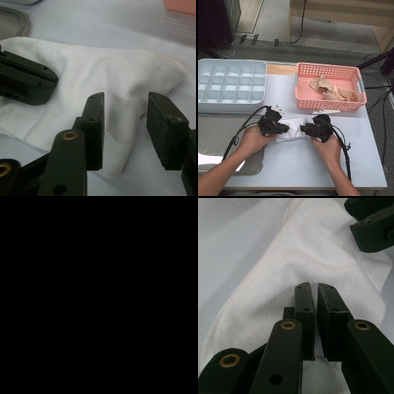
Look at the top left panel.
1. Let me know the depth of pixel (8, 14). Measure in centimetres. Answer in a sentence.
Pixel (8, 14) appears at a camera distance of 23.2 cm.
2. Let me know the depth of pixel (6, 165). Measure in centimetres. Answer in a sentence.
Pixel (6, 165) appears at a camera distance of 5.7 cm.
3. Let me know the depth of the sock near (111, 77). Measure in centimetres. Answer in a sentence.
The sock near (111, 77) appears at a camera distance of 10.4 cm.
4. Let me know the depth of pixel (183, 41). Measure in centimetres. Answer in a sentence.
Pixel (183, 41) appears at a camera distance of 13.2 cm.
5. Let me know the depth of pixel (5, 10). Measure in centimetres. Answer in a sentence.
Pixel (5, 10) appears at a camera distance of 23.5 cm.
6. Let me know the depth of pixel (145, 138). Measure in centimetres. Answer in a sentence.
Pixel (145, 138) appears at a camera distance of 10.7 cm.
